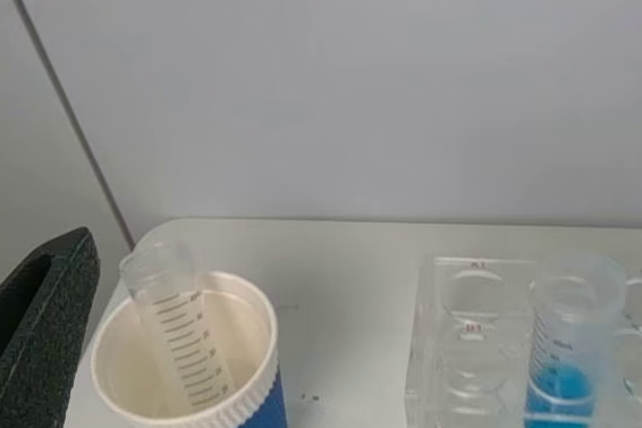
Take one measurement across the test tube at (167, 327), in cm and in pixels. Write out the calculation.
True size ≈ 2.9 cm
Endpoints: (146, 335), (206, 315)
Apparent size = sqrt((206 - 146)^2 + (335 - 315)^2) = 63 px
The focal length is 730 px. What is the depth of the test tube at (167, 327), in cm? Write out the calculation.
Distance = focal length * true size / apparent size = 730 * 2.9 / 63 = 33.6 cm
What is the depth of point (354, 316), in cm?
44.4
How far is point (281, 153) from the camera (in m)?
0.461
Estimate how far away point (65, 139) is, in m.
0.491
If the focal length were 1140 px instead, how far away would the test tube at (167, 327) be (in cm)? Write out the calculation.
Distance = focal length * true size / apparent size = 1140 * 2.9 / 63 = 52.5 cm
